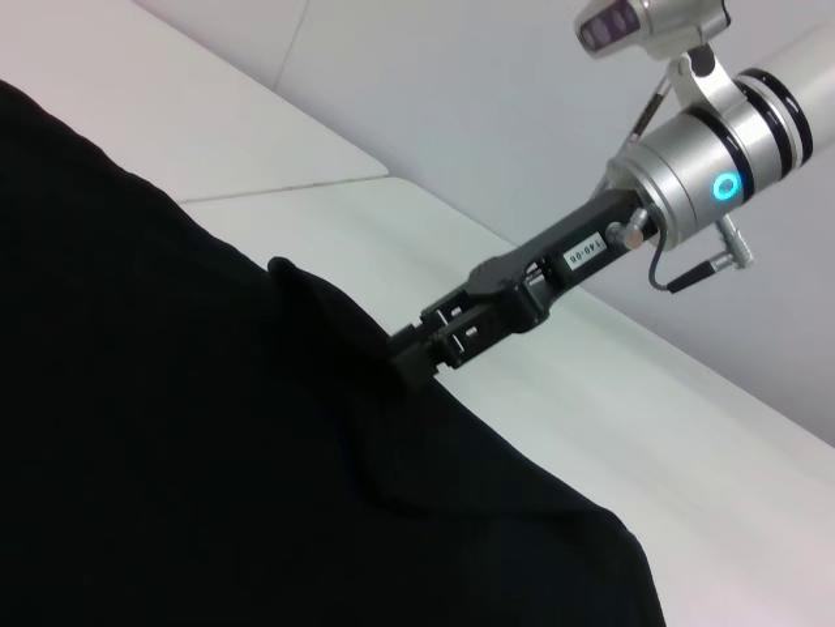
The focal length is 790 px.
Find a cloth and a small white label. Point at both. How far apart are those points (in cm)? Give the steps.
Cloth: at (222, 457), depth ≈ 34.7 cm
Small white label: at (590, 247), depth ≈ 40.5 cm
Difference in the image plane ≈ 19.9 cm
Depth difference = 40.5 - 34.7 = 5.8 cm
Distance = sqrt(difference in the image plane^2 + depth difference^2) = sqrt(19.9^2 + 5.8^2) = 20.7 cm
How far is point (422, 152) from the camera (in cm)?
88.1
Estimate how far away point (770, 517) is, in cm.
56.1
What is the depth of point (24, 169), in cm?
48.0
